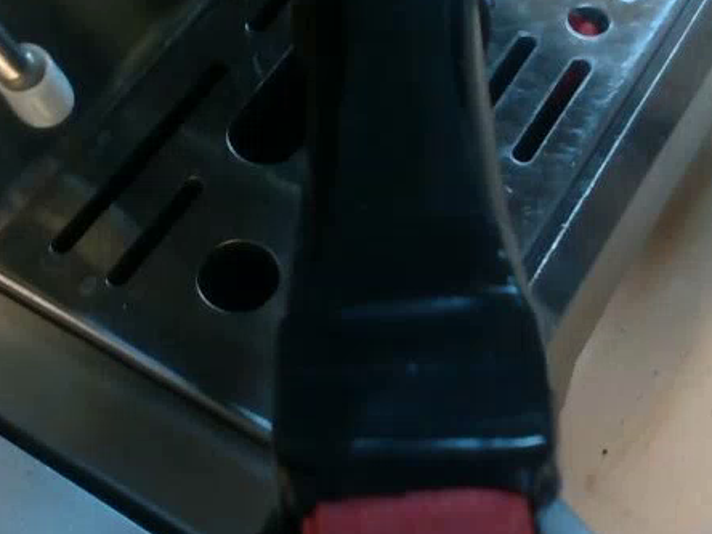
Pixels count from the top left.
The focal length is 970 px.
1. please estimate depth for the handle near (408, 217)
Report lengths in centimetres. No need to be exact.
10 cm
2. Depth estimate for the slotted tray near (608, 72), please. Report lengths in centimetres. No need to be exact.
25 cm
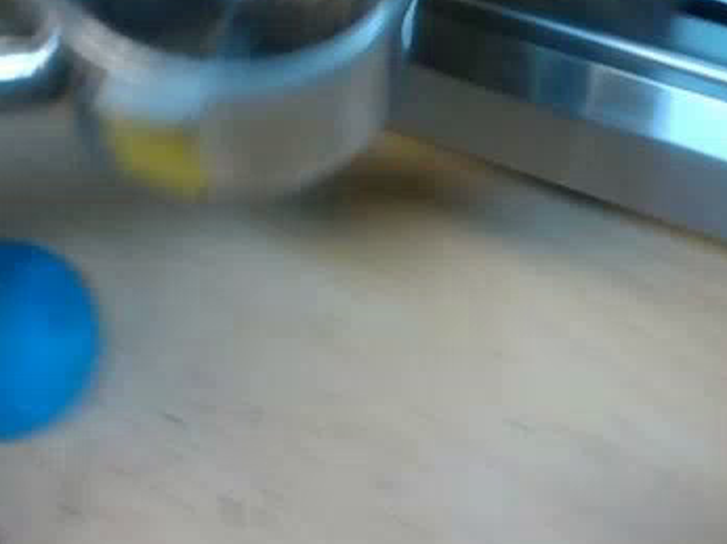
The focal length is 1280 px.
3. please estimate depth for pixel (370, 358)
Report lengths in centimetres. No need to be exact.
32 cm
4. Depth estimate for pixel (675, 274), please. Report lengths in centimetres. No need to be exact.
31 cm
